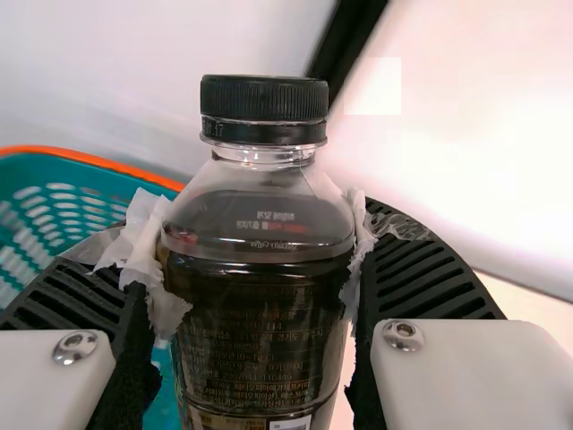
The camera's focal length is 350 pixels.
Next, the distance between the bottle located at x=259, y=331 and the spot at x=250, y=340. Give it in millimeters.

That's roughly 4 millimeters.

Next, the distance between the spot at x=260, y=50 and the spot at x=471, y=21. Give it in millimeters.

That's roughly 206 millimeters.

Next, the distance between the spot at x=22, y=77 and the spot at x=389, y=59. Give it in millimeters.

That's roughly 479 millimeters.

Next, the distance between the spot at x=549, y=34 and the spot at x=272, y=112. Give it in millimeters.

That's roughly 342 millimeters.

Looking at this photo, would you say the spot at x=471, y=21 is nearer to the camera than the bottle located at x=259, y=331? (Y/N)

N

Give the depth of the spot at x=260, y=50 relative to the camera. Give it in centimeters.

37.8 centimeters, roughly.

